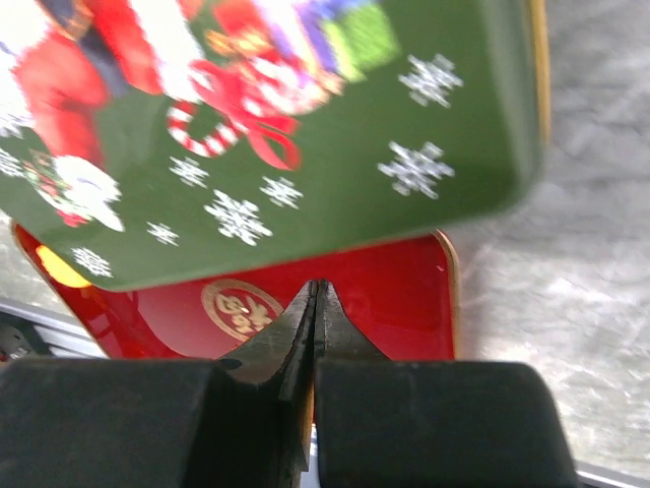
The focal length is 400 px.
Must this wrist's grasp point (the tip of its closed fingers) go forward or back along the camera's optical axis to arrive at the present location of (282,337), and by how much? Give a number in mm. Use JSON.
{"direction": "back", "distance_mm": 57}

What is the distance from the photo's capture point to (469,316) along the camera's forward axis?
0.188 meters

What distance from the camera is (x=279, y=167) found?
9.5cm

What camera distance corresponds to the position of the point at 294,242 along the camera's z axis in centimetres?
11.3

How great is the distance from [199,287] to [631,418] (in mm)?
237

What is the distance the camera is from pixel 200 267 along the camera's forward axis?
0.133m

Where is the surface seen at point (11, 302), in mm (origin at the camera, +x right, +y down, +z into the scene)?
(-265, 50, 325)

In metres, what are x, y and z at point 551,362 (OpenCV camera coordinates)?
(0.106, 0.058, 0.191)

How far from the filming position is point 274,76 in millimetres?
80

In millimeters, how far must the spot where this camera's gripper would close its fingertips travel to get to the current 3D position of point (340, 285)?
45

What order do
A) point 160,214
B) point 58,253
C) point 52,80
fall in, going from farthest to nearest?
point 58,253, point 160,214, point 52,80

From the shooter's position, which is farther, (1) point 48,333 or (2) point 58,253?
(1) point 48,333

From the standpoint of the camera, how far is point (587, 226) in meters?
0.143

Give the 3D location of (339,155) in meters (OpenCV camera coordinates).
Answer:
(0.002, -0.019, 0.089)

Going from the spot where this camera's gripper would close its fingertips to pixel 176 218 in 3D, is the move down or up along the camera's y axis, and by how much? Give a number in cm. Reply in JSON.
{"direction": "up", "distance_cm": 2.6}

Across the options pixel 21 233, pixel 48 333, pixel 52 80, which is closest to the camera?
pixel 52 80

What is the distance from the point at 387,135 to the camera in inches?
3.27

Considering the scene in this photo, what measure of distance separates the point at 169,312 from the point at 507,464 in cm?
25.5

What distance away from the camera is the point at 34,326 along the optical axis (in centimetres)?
34.1

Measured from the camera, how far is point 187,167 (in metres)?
0.102

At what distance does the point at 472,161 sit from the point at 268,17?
0.048 m

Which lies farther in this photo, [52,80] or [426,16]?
[52,80]

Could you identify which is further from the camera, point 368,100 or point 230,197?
point 230,197

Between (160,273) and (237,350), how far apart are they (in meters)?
0.071

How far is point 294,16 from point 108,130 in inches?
2.33

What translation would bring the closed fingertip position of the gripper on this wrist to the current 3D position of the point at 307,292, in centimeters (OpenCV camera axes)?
(-0.3, -0.2, -1.7)
